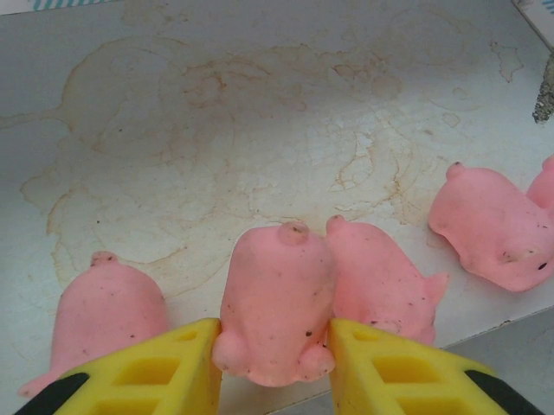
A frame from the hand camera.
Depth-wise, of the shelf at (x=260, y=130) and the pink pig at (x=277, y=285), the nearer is the pink pig.
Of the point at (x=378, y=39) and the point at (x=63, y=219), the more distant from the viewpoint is the point at (x=378, y=39).
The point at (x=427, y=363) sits 0.07 m from the camera.
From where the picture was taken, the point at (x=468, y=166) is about 0.15 m away.
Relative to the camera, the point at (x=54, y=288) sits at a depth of 0.12 m.
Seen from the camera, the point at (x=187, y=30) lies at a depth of 0.17 m.
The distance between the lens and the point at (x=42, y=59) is 0.15 m.
